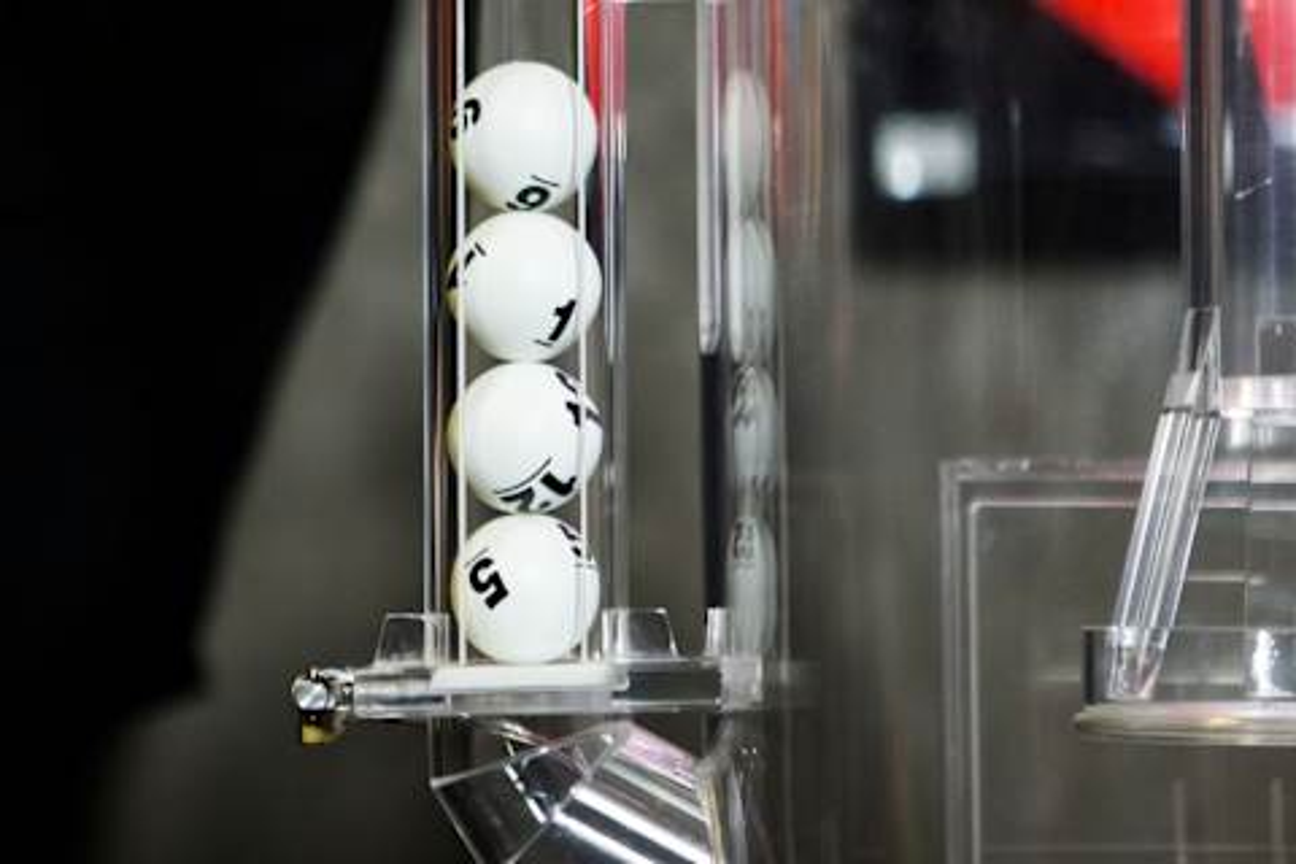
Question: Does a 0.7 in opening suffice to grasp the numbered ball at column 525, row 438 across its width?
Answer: No

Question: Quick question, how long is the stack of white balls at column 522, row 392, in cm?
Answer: It measures roughly 16.1 cm.

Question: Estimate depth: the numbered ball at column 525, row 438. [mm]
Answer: The camera is 981 mm from the numbered ball at column 525, row 438.

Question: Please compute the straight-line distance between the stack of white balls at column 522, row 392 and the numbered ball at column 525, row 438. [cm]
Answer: 1.3 cm or so.

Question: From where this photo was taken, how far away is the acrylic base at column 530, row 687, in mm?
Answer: 967 mm, roughly.

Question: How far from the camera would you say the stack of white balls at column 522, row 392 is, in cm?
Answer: Depth: 98.3 cm.

